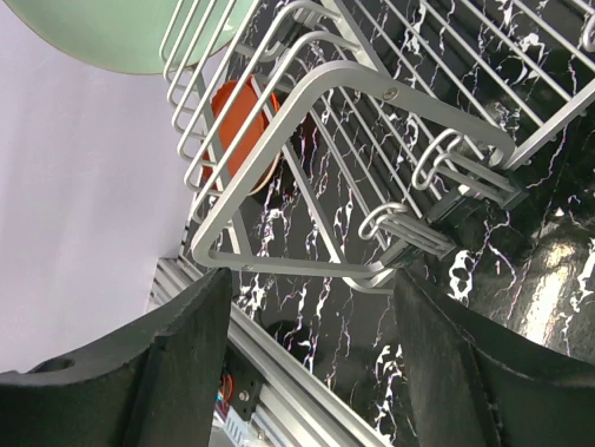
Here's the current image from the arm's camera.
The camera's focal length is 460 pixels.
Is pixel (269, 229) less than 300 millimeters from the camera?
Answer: No
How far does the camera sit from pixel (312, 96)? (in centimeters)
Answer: 20.8 centimeters
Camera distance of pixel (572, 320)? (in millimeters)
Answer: 327 millimeters
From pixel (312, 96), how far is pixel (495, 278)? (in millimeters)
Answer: 254 millimeters
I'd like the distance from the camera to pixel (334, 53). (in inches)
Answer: 22.3 inches
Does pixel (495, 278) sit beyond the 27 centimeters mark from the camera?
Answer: Yes
